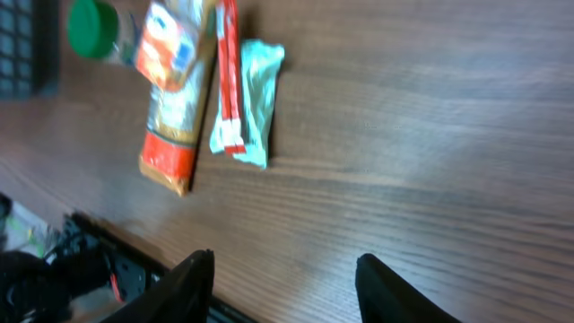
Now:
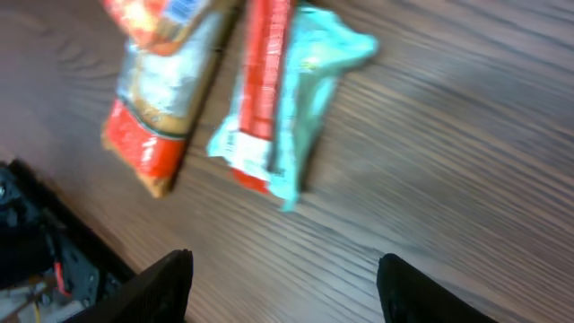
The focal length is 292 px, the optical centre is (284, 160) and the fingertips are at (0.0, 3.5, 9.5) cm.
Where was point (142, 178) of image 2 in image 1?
[169, 180]
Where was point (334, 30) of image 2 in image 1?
[261, 49]
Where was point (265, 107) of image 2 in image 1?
[234, 102]
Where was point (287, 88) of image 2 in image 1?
[244, 88]
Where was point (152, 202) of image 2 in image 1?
[179, 205]
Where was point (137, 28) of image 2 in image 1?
[157, 76]
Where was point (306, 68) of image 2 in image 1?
[251, 74]
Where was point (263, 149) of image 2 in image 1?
[239, 128]
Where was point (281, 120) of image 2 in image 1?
[245, 107]
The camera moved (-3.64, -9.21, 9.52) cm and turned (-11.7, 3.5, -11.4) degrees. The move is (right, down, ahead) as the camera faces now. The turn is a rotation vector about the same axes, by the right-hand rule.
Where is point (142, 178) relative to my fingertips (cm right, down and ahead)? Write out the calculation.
Match in image 1: (169, 180)
Lens distortion: small
Without the rotation = (169, 180) rotated by (11.7, -3.5, 11.4) degrees = (150, 94)
Disparity in y = 94 − 178 = -84 px
Pixels from centre = 94 − 160 = -66 px
Depth = (focal length × move down − pixels from centre × move ahead) / disparity = (292 × (-9.21) − (-66) × 9.52) / (-84) = (-2689.32 − (-628.32)) / (-84) = -2061 / (-84) = 24.5 cm
Right of the camera = (x − centre x) × depth / focal length = (142 − 284) × 24.5 / 292 = -11.9 cm
Down from the camera = (y − centre y) × depth / focal length = (178 − 160) × 24.5 / 292 = 1.5 cm
From the fingertips = (right, down, depth) − fingertips = (-11.9, 1.5, 24.5) − (0.0, 3.5, 9.5) = (-11.9, -2.0, 15.0) cm
Would closing now pinch that exact spot? no
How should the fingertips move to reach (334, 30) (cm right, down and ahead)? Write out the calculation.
Match in image 1: (261, 49)
Lens distortion: small
Without the rotation = (261, 49) rotated by (11.7, -3.5, 11.4) degrees = (271, -31)
Disparity in x = 271 − 334 = -63 px
Pixels from centre = 271 − 284 = -13 px
Depth = (focal length × move right − pixels from centre × move ahead) / disparity = (292 × (-3.64) − (-13) × 9.52) / (-63) = (-1062.88 − (-123.76)) / (-63) = -939.12 / (-63) = 14.9 cm
Right of the camera = (x − centre x) × depth / focal length = (334 − 284) × 14.9 / 292 = 2.6 cm
Down from the camera = (y − centre y) × depth / focal length = (30 − 160) × 14.9 / 292 = -6.6 cm
From the fingertips = (right, down, depth) − fingertips = (2.6, -6.6, 14.9) − (0.0, 3.5, 9.5) = (2.6, -10.1, 5.4) cm
Would closing now pinch that exact spot? no
